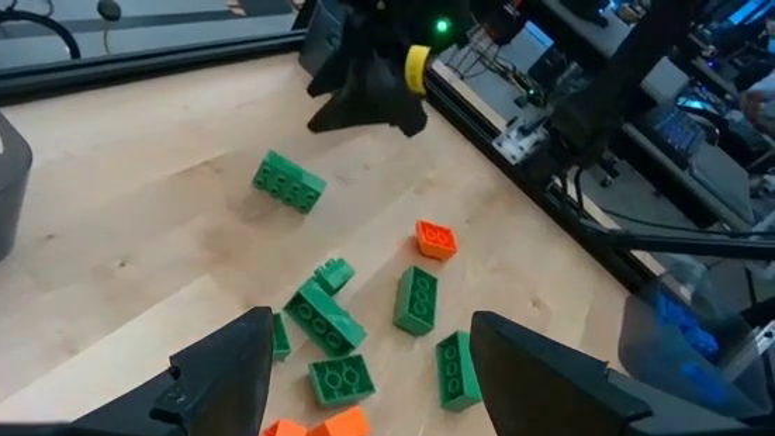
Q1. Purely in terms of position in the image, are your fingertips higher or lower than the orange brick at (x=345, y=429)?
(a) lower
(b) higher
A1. b

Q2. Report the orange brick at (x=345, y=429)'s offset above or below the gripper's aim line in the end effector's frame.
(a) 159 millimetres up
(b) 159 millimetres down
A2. b

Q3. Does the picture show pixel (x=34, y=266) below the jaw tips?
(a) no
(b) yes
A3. a

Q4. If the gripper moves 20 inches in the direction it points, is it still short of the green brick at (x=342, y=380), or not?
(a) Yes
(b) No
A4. b

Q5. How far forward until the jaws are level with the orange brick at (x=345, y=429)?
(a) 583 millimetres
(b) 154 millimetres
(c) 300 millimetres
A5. b

